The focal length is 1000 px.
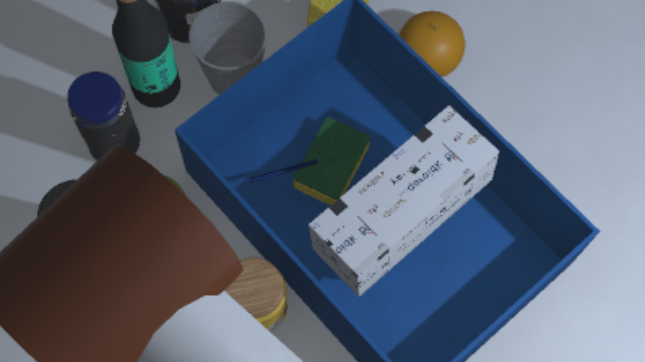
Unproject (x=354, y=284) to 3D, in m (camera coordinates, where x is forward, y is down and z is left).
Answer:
(1.013, 0.106, -0.033)

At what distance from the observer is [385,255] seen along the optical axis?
996 millimetres

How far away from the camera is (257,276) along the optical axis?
1.039 meters

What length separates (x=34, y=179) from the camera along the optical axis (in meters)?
1.174

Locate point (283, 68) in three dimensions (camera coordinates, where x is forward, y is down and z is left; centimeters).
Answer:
(114.6, -12.8, 4.5)

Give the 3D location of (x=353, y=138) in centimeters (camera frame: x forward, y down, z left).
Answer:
(116.5, -4.9, -3.6)

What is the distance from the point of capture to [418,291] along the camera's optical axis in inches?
44.56

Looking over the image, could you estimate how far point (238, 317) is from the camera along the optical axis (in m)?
0.463

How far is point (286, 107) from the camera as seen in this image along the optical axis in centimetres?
121.2

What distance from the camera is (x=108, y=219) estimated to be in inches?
17.02

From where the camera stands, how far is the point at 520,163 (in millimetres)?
1072

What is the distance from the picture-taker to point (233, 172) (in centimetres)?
118.0
